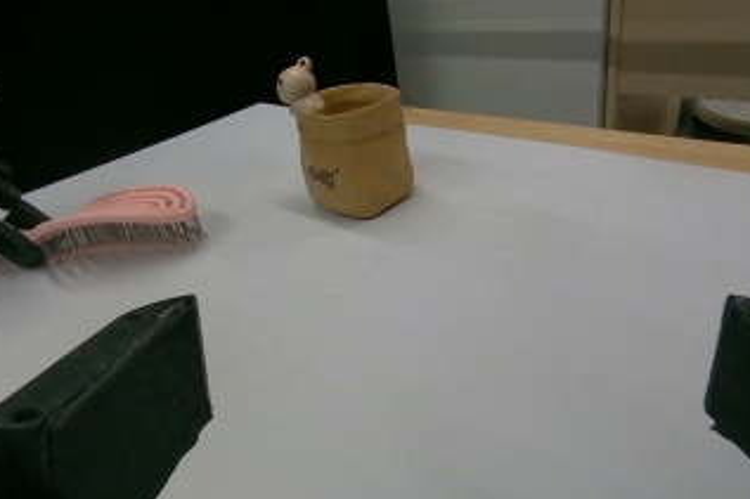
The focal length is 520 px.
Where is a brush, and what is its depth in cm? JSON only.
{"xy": [138, 218], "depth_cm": 35.9}
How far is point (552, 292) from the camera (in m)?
0.269
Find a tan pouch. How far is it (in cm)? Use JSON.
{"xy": [356, 150], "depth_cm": 34.0}
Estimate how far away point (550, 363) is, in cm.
22.9
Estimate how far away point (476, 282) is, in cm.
28.6
